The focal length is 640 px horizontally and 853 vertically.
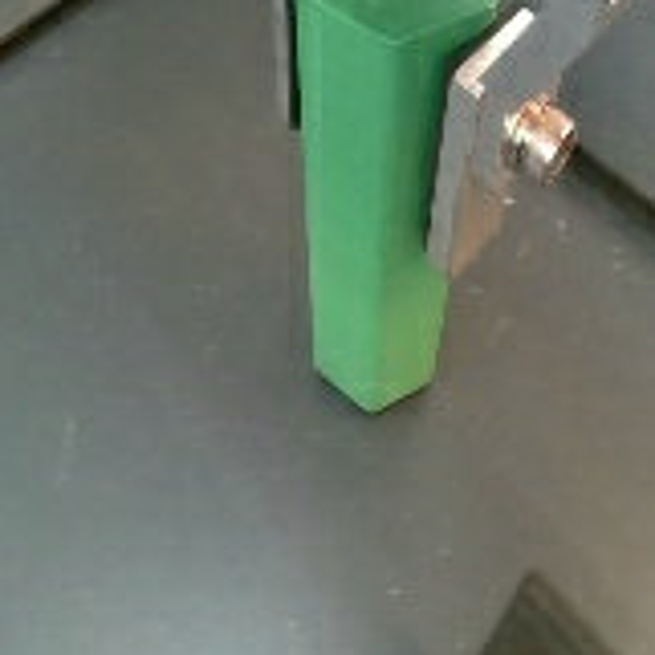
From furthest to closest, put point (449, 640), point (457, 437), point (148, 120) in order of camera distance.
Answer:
point (148, 120)
point (457, 437)
point (449, 640)

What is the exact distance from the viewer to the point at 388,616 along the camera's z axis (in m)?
0.168

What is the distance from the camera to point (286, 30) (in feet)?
0.458

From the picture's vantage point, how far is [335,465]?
0.186 metres

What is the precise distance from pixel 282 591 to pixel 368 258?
0.071m

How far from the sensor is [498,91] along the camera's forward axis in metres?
0.111

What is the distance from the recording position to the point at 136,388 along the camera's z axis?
0.648 ft

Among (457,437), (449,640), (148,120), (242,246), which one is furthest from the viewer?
(148,120)

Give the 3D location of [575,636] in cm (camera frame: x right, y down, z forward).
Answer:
(5.0, 4.7, 12.9)

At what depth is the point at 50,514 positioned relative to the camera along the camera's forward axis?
181 millimetres

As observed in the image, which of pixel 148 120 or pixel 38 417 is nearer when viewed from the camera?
pixel 38 417

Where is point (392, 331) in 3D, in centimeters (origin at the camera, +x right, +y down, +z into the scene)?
(1.8, 0.1, 17.2)

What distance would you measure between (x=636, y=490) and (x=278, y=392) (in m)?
0.106

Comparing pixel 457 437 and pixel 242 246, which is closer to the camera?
pixel 457 437

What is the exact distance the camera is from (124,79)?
25.7 centimetres

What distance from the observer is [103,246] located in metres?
0.221

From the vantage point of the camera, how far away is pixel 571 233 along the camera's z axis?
0.725 feet

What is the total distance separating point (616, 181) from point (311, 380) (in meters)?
0.126

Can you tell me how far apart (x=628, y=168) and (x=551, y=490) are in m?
0.092

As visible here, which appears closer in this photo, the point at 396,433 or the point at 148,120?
the point at 396,433

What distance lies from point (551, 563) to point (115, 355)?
0.449ft

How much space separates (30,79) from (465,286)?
186mm

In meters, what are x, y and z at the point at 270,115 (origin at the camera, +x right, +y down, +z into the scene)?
(-0.022, -0.062, 0.247)
